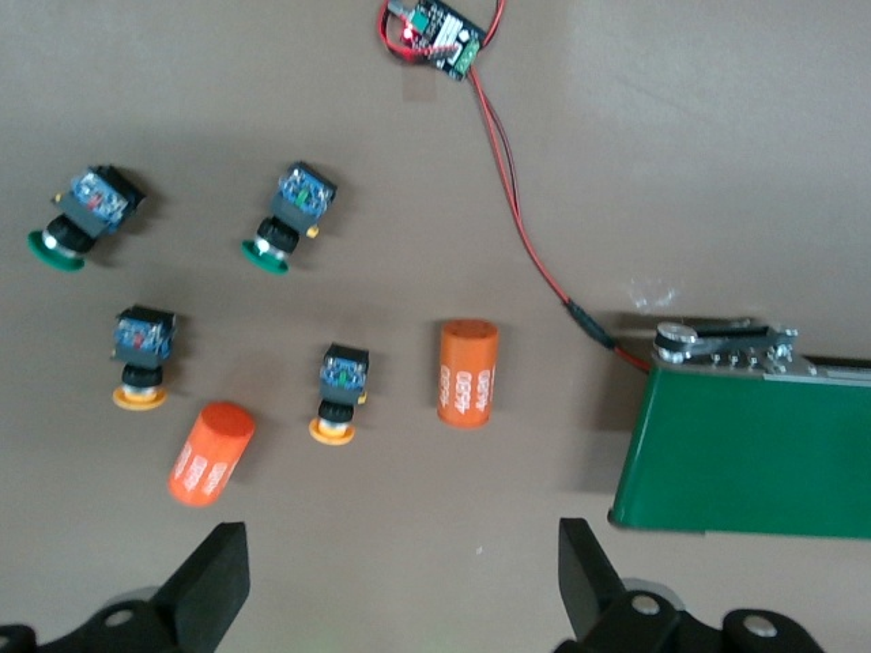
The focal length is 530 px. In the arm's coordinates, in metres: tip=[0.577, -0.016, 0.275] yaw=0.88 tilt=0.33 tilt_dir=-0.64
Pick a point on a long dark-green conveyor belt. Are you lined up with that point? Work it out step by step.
Long dark-green conveyor belt: at (747, 449)
Going straight down, the gripper lands at: (419, 267)
Gap right in the image ≈ 0.257 m
Gap up in the image ≈ -0.133 m
Image right, in the arm's axes = (cos(yaw), sin(yaw)) = (cos(0.88), sin(0.88)) = (0.637, 0.771)
Image up, in the arm's axes = (-sin(yaw), cos(yaw)) = (-0.771, 0.637)
Move = gap right · image right + gap up · image up = 0.257 · (0.637, 0.771) + (-0.133) · (-0.771, 0.637) = (0.266, 0.113) m
Target = tip + move = (0.577, -0.016) + (0.266, 0.113) = (0.843, 0.097) m
Distance to move = √(0.266² + 0.113²) = 0.289 m
Lined up (within 0.02 m)? 0.289 ≥ 0.02, so no
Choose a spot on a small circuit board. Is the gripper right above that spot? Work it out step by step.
Small circuit board: at (436, 36)
Going straight down, the gripper lands at: (419, 267)
Gap right in the image ≈ 0.015 m
Gap up in the image ≈ 0.162 m
Image right, in the arm's axes = (cos(yaw), sin(yaw)) = (cos(0.88), sin(0.88)) = (0.637, 0.771)
Image up, in the arm's axes = (-sin(yaw), cos(yaw)) = (-0.771, 0.637)
Move = gap right · image right + gap up · image up = 0.015 · (0.637, 0.771) + 0.162 · (-0.771, 0.637) = (-0.115, 0.115) m
Target = tip + move = (0.577, -0.016) + (-0.115, 0.115) = (0.462, 0.099) m
Distance to move = √((-0.115)² + 0.115²) = 0.163 m
Lined up (within 0.02 m)? 0.163 ≥ 0.02, so no
